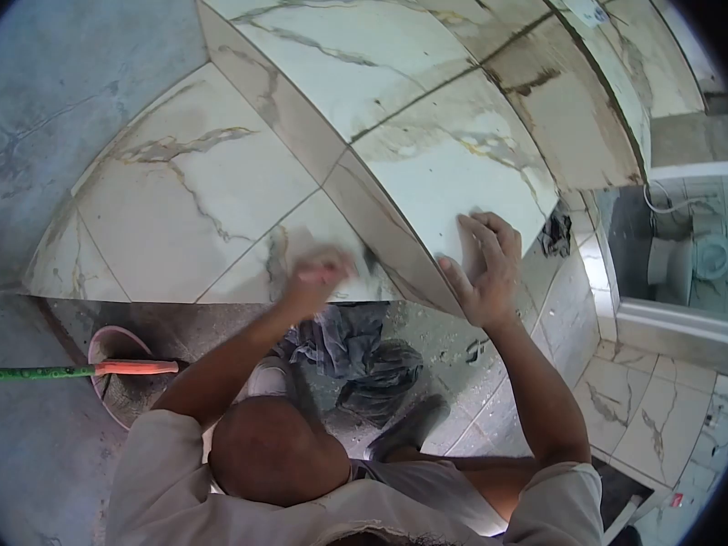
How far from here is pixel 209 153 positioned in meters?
0.40

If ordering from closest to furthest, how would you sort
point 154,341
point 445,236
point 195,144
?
point 445,236, point 195,144, point 154,341

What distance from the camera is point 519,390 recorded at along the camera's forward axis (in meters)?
0.30

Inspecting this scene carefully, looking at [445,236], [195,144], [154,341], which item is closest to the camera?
[445,236]

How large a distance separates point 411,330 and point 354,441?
336 millimetres

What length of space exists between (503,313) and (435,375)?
18.12 inches

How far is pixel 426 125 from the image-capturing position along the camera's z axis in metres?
0.31

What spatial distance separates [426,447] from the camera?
0.72 metres

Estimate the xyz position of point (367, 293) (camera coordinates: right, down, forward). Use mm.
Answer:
(7, 36, 498)

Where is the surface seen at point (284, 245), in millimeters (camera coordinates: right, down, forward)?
(-131, -47, 449)

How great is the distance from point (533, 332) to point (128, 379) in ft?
3.90

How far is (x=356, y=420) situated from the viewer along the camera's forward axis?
64.2 centimetres

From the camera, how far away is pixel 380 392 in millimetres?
613

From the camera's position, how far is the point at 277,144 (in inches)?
17.13

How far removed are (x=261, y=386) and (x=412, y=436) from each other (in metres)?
0.40

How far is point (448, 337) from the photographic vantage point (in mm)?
701

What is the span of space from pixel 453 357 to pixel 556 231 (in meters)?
0.55

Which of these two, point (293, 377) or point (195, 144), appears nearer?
point (195, 144)

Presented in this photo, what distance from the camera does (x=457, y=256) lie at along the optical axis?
325 millimetres

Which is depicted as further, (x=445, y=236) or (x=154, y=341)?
(x=154, y=341)

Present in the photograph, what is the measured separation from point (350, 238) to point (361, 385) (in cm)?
32.8

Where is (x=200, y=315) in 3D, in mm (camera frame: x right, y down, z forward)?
(-351, 91, 524)
